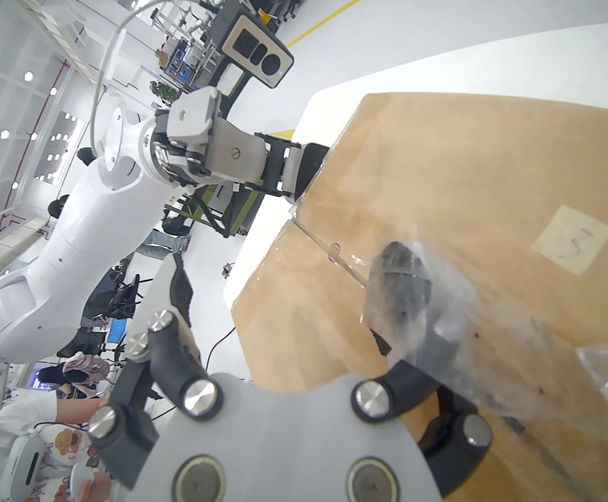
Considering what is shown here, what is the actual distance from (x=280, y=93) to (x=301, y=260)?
274.9cm

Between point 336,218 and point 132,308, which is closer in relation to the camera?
point 336,218

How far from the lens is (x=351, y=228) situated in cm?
14.8

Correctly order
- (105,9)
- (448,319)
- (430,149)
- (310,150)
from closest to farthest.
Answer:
(448,319)
(430,149)
(310,150)
(105,9)

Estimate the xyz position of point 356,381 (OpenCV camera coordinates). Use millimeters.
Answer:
(17, 39, 61)

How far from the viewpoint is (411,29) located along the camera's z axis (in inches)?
52.98

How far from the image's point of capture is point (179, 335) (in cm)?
7.5

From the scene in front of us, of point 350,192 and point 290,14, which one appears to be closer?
point 350,192

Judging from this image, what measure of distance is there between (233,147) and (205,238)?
2.725m

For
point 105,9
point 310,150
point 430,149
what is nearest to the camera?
point 430,149

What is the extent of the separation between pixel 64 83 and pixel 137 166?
7.539 metres

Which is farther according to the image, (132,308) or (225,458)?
(132,308)

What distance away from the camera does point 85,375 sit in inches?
113.09

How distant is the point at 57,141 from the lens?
4741 millimetres

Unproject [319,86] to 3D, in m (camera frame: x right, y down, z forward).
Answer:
(0.221, -1.344, 1.900)

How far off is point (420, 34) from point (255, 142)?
1829 millimetres

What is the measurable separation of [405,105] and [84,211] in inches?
12.85

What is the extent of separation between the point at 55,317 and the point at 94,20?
652.1cm

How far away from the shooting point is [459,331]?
68 millimetres

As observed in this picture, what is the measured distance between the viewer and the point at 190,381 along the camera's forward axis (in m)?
0.061

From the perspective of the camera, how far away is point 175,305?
89 millimetres

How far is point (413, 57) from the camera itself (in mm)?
1272

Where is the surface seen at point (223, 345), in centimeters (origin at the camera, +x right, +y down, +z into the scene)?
(-52.3, 77.1, 167.3)
